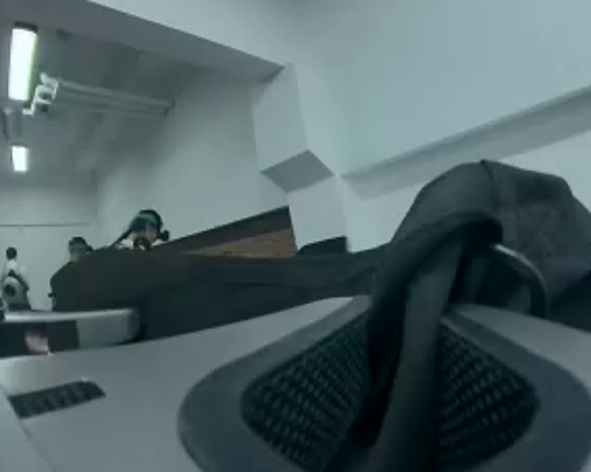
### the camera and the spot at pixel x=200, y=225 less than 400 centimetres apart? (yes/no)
yes

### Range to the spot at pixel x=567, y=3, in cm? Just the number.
64.7

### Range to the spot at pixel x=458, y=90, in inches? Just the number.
41.7

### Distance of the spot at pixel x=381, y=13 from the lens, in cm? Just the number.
125.5

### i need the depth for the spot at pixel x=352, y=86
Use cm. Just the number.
145.2

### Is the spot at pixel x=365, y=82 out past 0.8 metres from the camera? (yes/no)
yes

